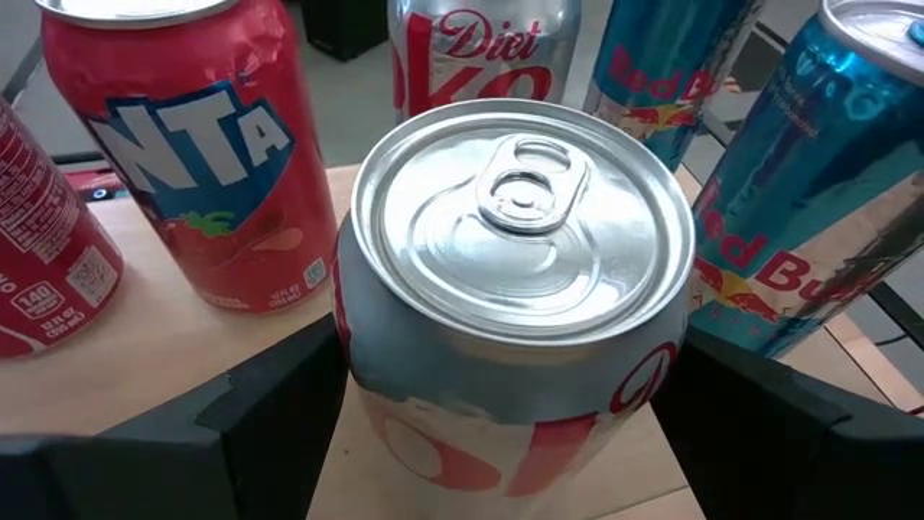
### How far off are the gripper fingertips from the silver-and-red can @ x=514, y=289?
Roughly 38 millimeters.

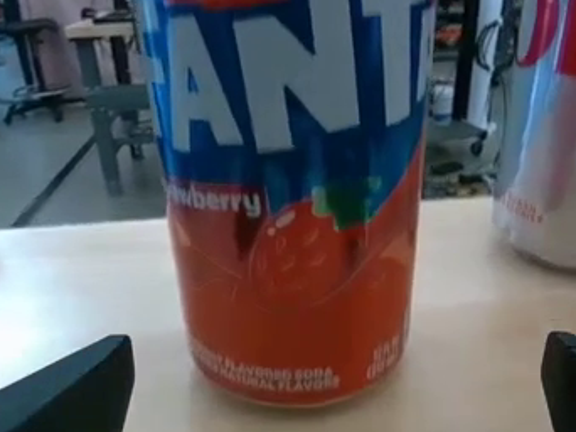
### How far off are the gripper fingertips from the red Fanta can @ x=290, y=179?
Roughly 39 millimeters.

